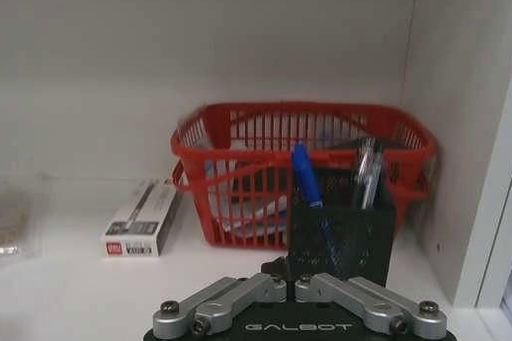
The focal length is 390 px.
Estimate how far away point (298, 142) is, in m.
0.510
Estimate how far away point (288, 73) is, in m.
0.482
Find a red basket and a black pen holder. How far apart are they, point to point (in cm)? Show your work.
Red basket: at (243, 169), depth ≈ 33.6 cm
Black pen holder: at (342, 233), depth ≈ 26.2 cm
Offset across the image ≈ 8.4 cm
Depth offset = 33.6 - 26.2 = 7.4 cm
Straight-line distance = √(offset across the image² + depth offset²) = √(8.4² + 7.4²) = 11.2 cm
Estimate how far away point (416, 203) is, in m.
0.418
